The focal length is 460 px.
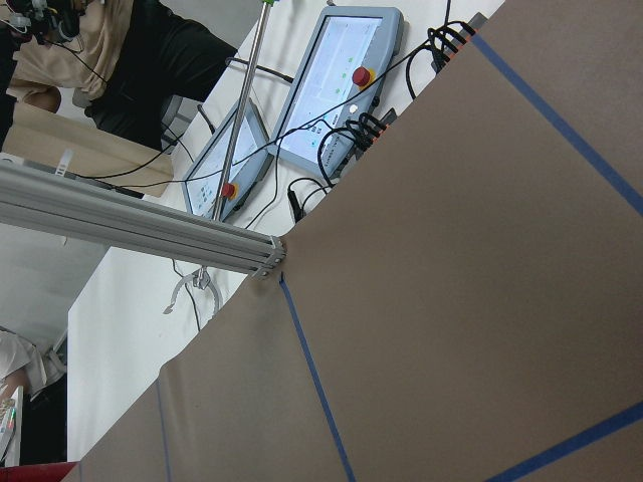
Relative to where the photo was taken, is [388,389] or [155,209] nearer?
[388,389]

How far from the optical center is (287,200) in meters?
0.889

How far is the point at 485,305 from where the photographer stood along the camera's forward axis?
451 millimetres

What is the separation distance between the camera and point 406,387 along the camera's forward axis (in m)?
0.496

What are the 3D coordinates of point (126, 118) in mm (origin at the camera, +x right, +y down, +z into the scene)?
(-641, -393, 1514)

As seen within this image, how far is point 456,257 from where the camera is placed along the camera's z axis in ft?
1.595

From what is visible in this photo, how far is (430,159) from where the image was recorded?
53.7 cm

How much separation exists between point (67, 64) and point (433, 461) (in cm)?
156.5

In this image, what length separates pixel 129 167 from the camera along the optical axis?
124.6 cm

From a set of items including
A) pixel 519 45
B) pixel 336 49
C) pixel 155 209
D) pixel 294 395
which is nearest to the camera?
pixel 519 45

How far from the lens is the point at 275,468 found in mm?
611

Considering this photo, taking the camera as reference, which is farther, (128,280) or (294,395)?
(128,280)

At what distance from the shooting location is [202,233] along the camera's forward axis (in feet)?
1.949

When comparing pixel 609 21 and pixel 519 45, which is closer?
pixel 609 21

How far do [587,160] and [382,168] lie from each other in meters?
0.239

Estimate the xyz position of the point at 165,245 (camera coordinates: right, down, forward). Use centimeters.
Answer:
(-19.8, 0.8, 58.5)

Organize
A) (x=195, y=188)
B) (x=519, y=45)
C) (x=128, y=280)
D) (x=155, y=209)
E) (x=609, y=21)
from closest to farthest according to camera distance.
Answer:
(x=609, y=21), (x=519, y=45), (x=155, y=209), (x=195, y=188), (x=128, y=280)

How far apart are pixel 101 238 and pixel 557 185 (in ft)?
1.604

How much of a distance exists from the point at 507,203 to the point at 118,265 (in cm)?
131.1

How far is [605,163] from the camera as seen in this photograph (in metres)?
0.400

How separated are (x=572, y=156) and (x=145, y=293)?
3.712 ft

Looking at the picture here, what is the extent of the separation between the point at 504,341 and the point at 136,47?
1.451 meters

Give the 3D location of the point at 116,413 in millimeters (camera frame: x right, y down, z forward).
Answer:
(-556, 468, 1247)
